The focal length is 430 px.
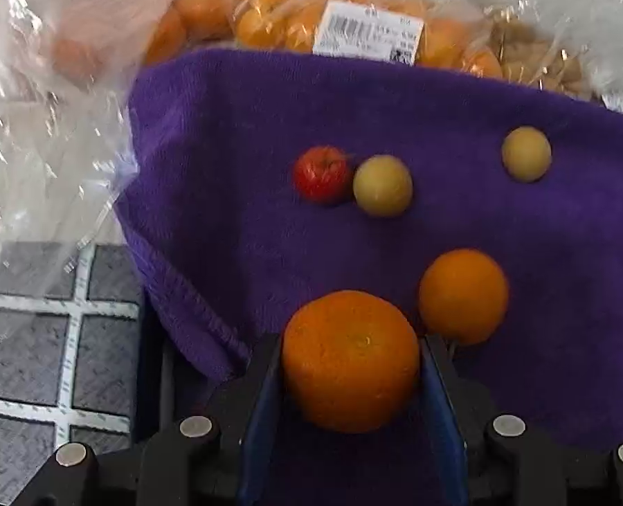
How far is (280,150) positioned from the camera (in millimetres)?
178

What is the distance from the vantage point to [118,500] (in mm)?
67

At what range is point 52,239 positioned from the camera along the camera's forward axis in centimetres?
14.5

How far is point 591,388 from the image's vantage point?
0.137m

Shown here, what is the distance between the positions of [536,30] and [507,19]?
0.022m

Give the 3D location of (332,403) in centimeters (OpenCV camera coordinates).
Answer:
(0.5, 3.8, 10.3)

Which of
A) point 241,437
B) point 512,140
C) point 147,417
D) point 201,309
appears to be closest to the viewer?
point 241,437

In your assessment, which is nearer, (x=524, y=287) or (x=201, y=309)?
(x=201, y=309)

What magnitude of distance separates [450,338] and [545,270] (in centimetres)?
6.9

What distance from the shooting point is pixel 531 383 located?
137 millimetres

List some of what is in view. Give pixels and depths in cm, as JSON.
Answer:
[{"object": "loose orange", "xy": [463, 295], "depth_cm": 12.8}, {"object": "yellowish-green round fruit", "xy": [381, 184], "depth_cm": 15.8}, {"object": "purple towel", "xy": [564, 241], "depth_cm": 17.6}, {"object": "small red fruit", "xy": [321, 172], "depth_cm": 16.1}]

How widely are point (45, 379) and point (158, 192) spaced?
77 millimetres

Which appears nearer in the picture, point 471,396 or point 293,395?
point 471,396

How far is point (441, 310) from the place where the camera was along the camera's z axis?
0.130 metres

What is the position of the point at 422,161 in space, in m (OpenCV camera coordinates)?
(0.052, -0.043, 0.191)

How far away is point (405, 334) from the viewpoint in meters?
0.110

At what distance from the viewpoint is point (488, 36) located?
0.239 m

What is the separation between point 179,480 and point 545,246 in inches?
6.88
